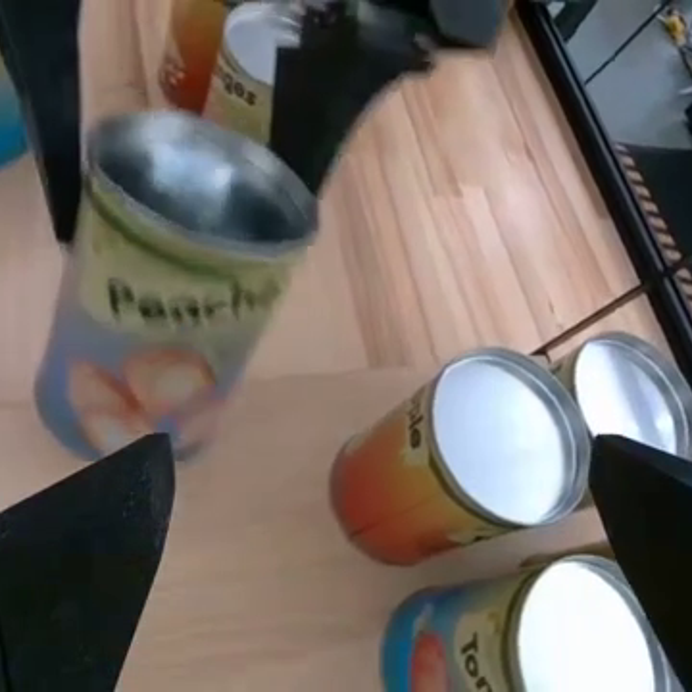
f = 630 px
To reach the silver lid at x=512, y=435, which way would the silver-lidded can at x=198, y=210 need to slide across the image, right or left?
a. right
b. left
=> a
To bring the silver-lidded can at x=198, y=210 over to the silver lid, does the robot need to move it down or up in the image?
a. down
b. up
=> a
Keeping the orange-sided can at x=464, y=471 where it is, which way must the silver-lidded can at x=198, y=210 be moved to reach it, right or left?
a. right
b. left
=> a
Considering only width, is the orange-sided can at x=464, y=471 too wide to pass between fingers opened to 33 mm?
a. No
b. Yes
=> b
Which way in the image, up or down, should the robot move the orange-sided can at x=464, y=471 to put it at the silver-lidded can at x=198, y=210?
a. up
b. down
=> a
